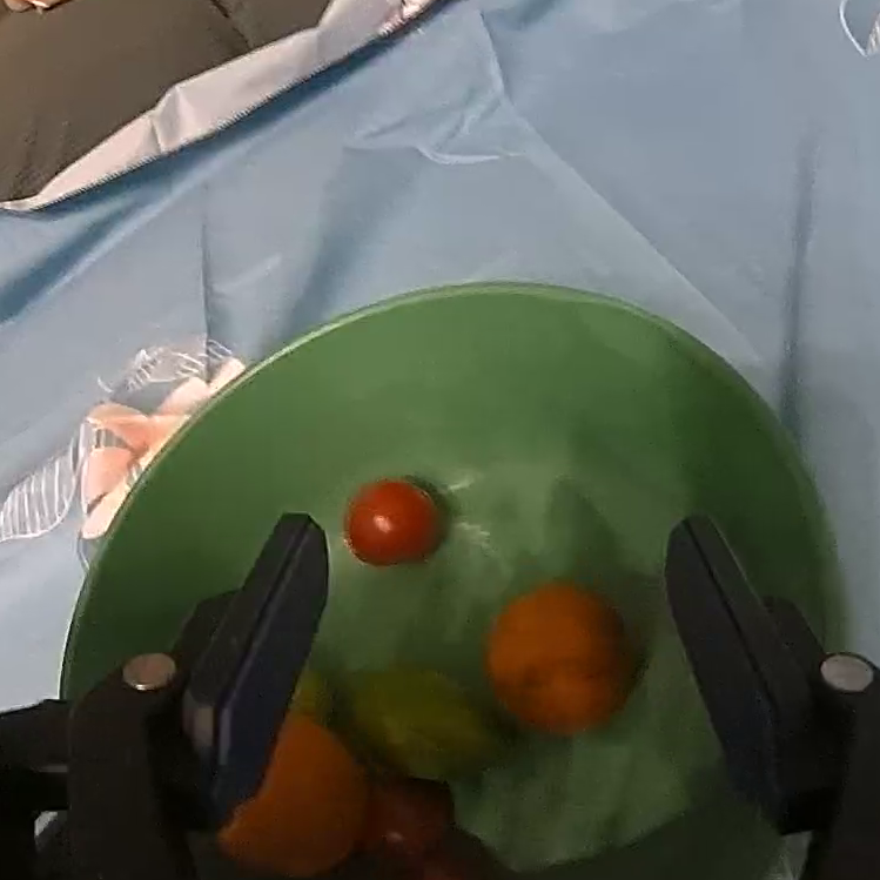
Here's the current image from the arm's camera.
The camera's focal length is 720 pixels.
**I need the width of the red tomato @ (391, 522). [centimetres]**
3.3 centimetres

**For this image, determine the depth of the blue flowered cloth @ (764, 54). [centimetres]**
39.4 centimetres

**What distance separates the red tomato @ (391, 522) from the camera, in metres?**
0.231 metres

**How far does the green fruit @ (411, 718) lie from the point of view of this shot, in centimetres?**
17.5 centimetres

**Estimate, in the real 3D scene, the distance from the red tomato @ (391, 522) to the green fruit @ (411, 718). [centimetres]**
7.1 centimetres

